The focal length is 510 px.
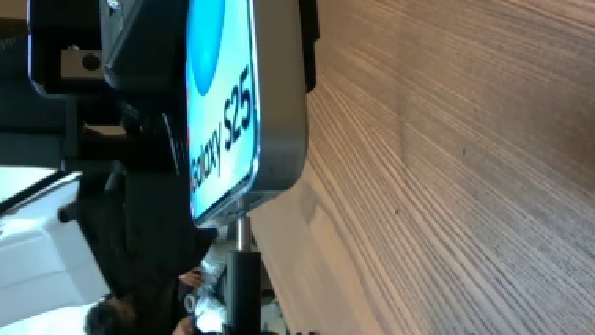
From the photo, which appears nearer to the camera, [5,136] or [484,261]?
[5,136]

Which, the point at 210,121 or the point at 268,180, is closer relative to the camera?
the point at 268,180

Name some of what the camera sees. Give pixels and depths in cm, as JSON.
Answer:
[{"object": "charger", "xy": [238, 287], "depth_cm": 9.4}]

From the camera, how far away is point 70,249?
0.815ft

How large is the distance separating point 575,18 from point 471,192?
0.343 ft

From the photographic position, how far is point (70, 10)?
165mm

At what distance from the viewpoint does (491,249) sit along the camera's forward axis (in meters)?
0.284

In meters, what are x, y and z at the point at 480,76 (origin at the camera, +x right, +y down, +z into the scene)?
(0.100, -0.050, 0.293)

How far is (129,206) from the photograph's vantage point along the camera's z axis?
0.246 m

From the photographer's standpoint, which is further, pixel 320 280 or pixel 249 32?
pixel 320 280

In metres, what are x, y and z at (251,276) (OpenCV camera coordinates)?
(-0.009, 0.020, 0.095)

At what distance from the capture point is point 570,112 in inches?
9.39

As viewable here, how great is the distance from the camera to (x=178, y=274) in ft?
0.883

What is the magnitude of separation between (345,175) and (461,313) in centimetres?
17.5

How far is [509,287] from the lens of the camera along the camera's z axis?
0.892ft

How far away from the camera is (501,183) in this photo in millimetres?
278

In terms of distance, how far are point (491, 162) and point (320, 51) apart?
264 mm
